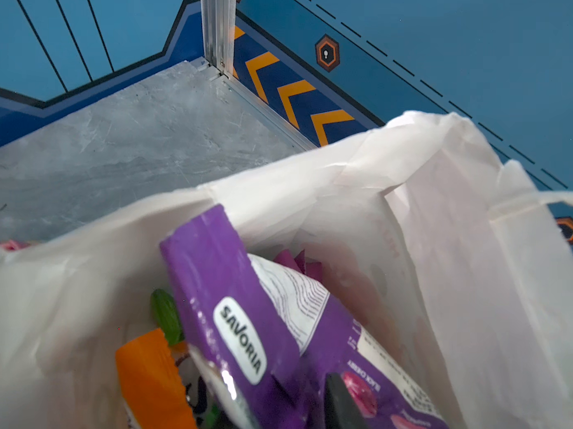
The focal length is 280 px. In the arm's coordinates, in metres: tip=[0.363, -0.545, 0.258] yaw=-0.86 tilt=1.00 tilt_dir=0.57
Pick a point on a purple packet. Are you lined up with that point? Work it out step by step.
Purple packet: pixel (245, 297)
Where the gripper would land if lowered straight down: (286, 392)
Gap right in the image ≈ -0.018 m
Gap up in the image ≈ 0.022 m
Image right, in the arm's axes = (cos(yaw), sin(yaw)) = (cos(-0.86), sin(-0.86)) = (0.652, -0.758)
Image up, in the arm's axes = (-sin(yaw), cos(yaw)) = (0.758, 0.652)
Move = gap right * image right + gap up * image up = -0.018 * (0.652, -0.758) + 0.022 * (0.758, 0.652) = (0.005, 0.028) m
Target = tip + move = (0.363, -0.545) + (0.005, 0.028) = (0.368, -0.517) m
Length of the move = sqrt(0.005^2 + 0.028^2) = 0.028 m
Lined up (within 0.02 m)? 0.028 >= 0.02, so no
